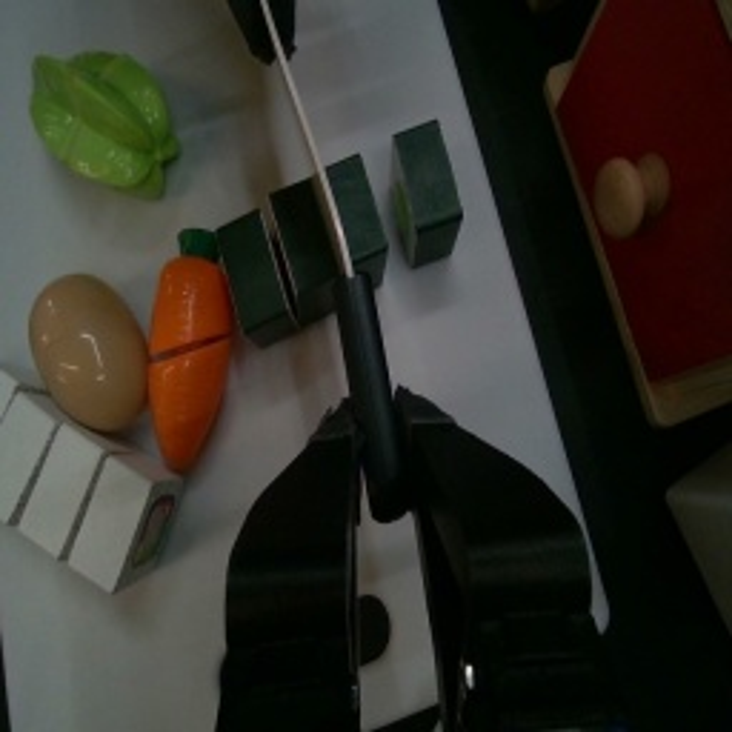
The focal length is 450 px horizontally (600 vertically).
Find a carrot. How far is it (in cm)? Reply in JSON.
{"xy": [193, 327], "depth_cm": 20.1}
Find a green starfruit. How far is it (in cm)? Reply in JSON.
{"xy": [104, 115], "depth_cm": 20.7}
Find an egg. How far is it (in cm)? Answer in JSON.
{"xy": [90, 350], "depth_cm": 19.5}
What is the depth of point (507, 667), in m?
0.069
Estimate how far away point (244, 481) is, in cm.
21.7
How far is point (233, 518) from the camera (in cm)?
21.5
